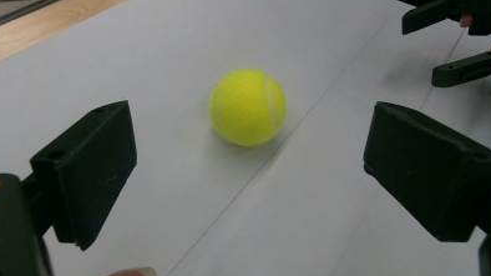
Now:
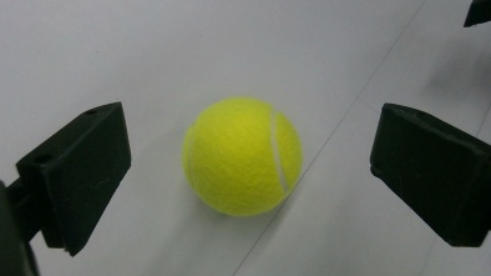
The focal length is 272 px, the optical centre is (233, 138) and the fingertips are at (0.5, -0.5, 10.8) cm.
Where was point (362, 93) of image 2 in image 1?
[334, 82]
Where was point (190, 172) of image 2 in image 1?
[214, 116]
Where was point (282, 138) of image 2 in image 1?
[273, 92]
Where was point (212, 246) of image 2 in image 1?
[226, 172]
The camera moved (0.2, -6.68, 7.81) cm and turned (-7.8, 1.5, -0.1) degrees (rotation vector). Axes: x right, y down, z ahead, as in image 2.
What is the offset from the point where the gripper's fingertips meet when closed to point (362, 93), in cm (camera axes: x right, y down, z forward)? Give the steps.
Same point in image 1: (334, 82)
Lens distortion: small
Corrected for the turn = (334, 82) rotated by (7.8, -1.5, 0.1) degrees = (330, 43)
Disparity in y = 43 - 93 = -50 px
Pixels from centre = 43 - 138 = -95 px
Depth = (focal length * move down - pixels from centre * move ahead) / disparity = (272 * (-6.68) - (-95) * 7.81) / (-50) = (-1816.96 - (-741.95)) / (-50) = -1075.01 / (-50) = 21.5 cm
Right of the camera = (x - centre x) * depth / focal length = (362 - 233) * 21.5 / 272 = 10.2 cm
Down from the camera = (y - centre y) * depth / focal length = (93 - 138) * 21.5 / 272 = -3.6 cm
From the fingertips = (right, down, depth) - fingertips = (10.2, -3.6, 21.5) - (0.5, -0.5, 10.8) = (9.7, -3.1, 10.7) cm
If I closed now, would that point be between the fingertips? no
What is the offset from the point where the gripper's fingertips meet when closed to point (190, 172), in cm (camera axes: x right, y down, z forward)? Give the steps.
Same point in image 1: (214, 116)
Lens distortion: small
Corrected for the turn = (214, 116) rotated by (7.8, -1.5, 0.1) degrees = (206, 78)
Disparity in y = 78 - 172 = -94 px
Pixels from centre = 78 - 138 = -60 px
Depth = (focal length * move down - pixels from centre * move ahead) / disparity = (272 * (-6.68) - (-60) * 7.81) / (-94) = (-1816.96 - (-468.6)) / (-94) = -1348.36 / (-94) = 14.3 cm
Right of the camera = (x - centre x) * depth / focal length = (190 - 233) * 14.3 / 272 = -2.3 cm
Down from the camera = (y - centre y) * depth / focal length = (172 - 138) * 14.3 / 272 = 1.8 cm
From the fingertips = (right, down, depth) - fingertips = (-2.3, 1.8, 14.3) - (0.5, -0.5, 10.8) = (-2.8, 2.3, 3.5) cm
If I closed now, would that point be between the fingertips? no
